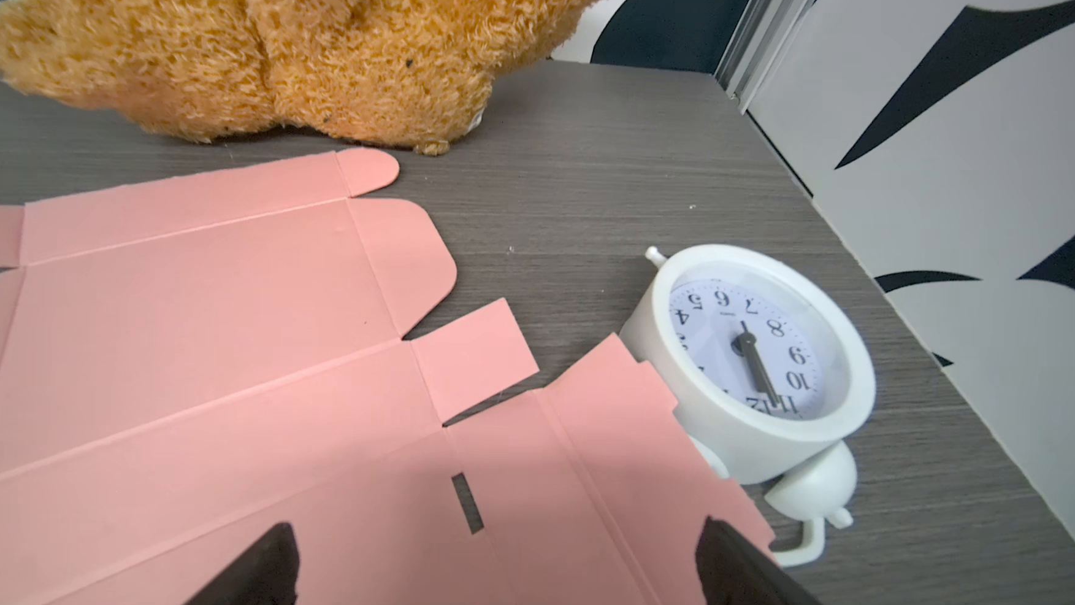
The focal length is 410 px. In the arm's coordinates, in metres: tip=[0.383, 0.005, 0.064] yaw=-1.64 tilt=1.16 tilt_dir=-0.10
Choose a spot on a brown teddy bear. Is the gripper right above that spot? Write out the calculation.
Brown teddy bear: pixel (354, 35)
Going straight down, the gripper lands at: (484, 581)
Offset right in the image ≈ -0.066 m
Offset up in the image ≈ 0.187 m
Image right, in the arm's axes = (cos(yaw), sin(yaw)) = (cos(-1.64), sin(-1.64)) = (-0.069, -0.998)
Image up, in the arm's axes = (-sin(yaw), cos(yaw)) = (0.998, -0.069)
Move = offset right × image right + offset up × image up = -0.066 × (-0.069, -0.998) + 0.187 × (0.998, -0.069) = (0.191, 0.053) m
Goal = tip + move = (0.383, 0.005) + (0.191, 0.053) = (0.574, 0.058) m
Length of the move = √(0.191² + 0.053²) = 0.198 m
Lined up (within 0.02 m)? 0.198 ≥ 0.02, so no
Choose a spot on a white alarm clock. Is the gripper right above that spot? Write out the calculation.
White alarm clock: pixel (746, 339)
Going straight down, the gripper lands at: (484, 581)
Offset right in the image ≈ 0.100 m
Offset up in the image ≈ 0.071 m
Image right, in the arm's axes = (cos(yaw), sin(yaw)) = (cos(-1.64), sin(-1.64)) = (-0.069, -0.998)
Image up, in the arm's axes = (-sin(yaw), cos(yaw)) = (0.998, -0.069)
Move = offset right × image right + offset up × image up = 0.100 × (-0.069, -0.998) + 0.071 × (0.998, -0.069) = (0.064, -0.105) m
Goal = tip + move = (0.383, 0.005) + (0.064, -0.105) = (0.447, -0.100) m
Length of the move = √(0.064² + (-0.105)²) = 0.123 m
Lined up (within 0.02 m)? 0.123 ≥ 0.02, so no
